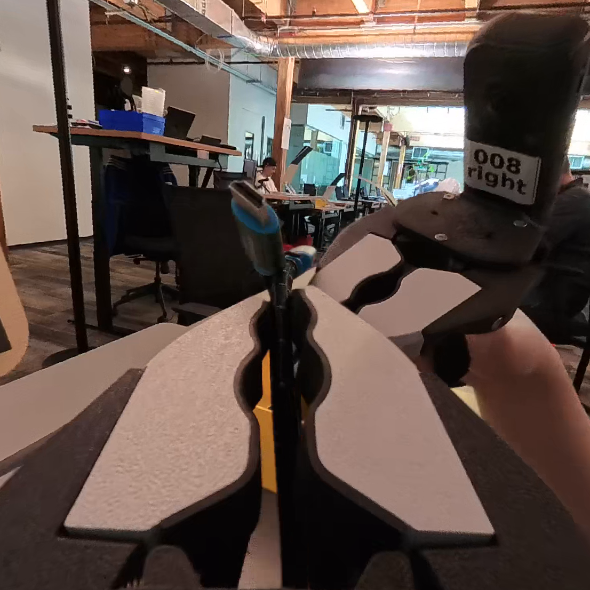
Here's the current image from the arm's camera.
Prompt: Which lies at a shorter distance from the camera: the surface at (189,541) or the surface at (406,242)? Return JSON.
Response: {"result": "surface at (189,541)"}

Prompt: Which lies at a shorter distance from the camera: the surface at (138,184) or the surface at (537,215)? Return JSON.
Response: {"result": "surface at (537,215)"}

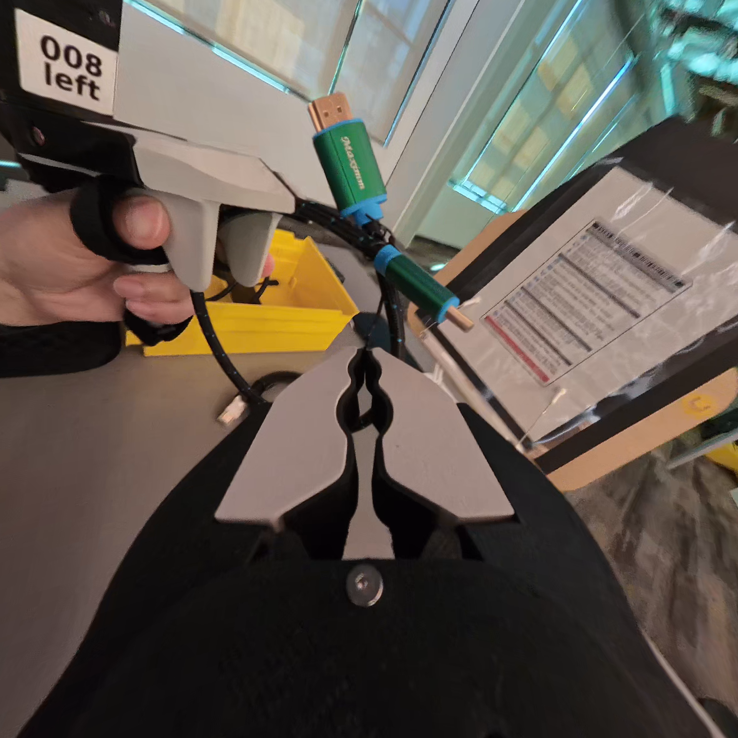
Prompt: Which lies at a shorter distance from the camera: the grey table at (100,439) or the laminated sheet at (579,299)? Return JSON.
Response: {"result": "grey table"}

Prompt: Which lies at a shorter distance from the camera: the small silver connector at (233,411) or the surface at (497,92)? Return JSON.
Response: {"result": "small silver connector at (233,411)"}

